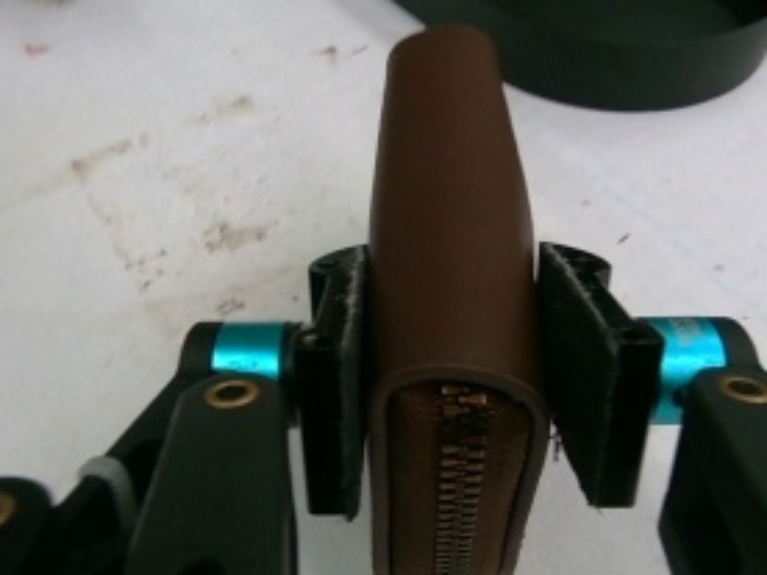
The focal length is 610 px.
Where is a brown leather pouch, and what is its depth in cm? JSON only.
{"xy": [457, 406], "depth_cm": 8.9}
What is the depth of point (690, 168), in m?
0.23
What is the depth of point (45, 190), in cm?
22.4
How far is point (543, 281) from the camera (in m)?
0.11
